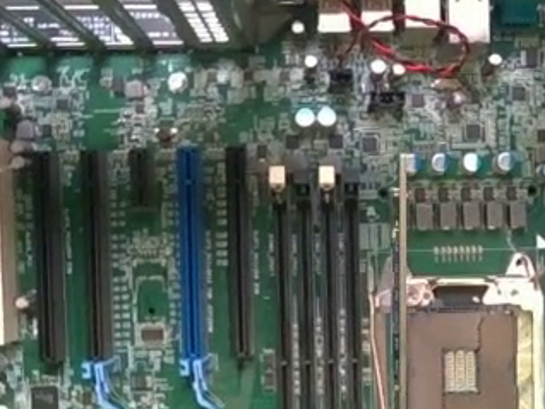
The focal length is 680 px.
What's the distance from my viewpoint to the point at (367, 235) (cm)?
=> ~29.8 centimeters
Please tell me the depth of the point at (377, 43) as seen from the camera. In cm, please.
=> ~30.1 centimeters
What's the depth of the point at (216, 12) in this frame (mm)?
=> ~258 millimeters
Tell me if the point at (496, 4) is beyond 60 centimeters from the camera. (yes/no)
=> no
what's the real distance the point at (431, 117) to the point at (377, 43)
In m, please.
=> ~0.040 meters
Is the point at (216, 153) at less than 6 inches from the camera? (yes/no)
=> no
